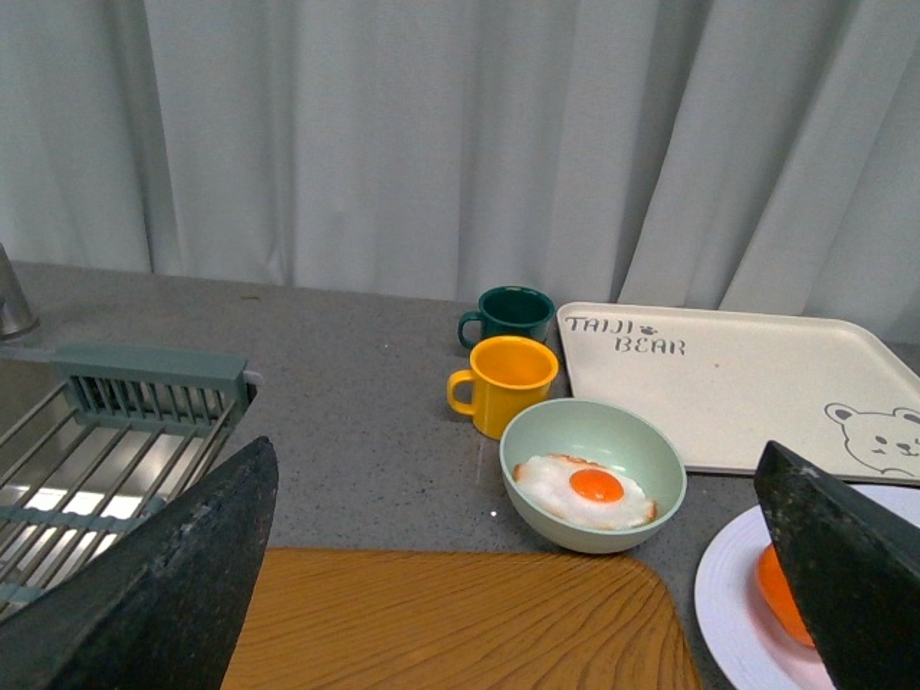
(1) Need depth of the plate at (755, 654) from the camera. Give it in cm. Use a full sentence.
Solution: The range from the camera to the plate at (755, 654) is 34.2 centimeters.
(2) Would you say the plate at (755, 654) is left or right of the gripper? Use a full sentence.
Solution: Horizontally, the plate at (755, 654) is offset from the gripper to the right.
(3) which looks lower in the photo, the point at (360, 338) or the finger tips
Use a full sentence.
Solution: In the photo, the finger tips appear lower than the point at (360, 338).
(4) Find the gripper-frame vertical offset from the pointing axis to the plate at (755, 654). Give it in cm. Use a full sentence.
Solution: The TCP, moving up or down in the tool frame to center on the plate at (755, 654), needs to go 26.1 centimeters down.
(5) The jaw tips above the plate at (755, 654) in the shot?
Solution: Yes.
